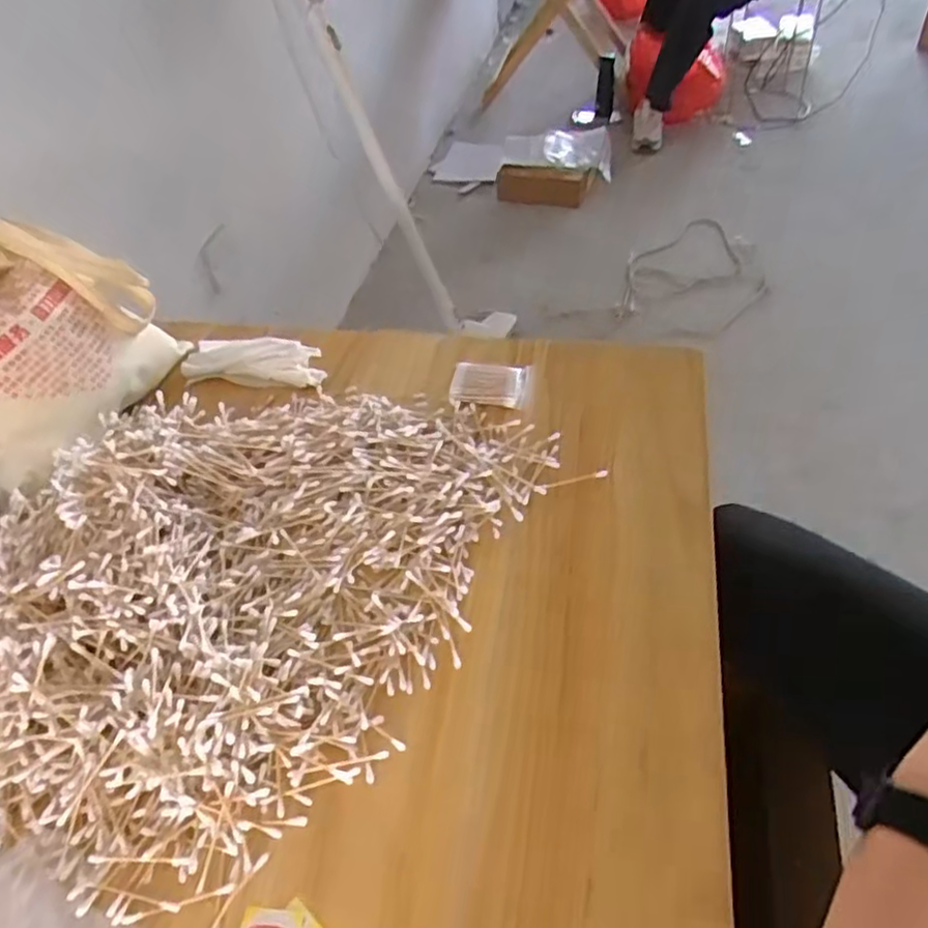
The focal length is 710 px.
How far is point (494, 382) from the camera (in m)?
0.776
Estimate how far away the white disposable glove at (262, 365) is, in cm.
85.0
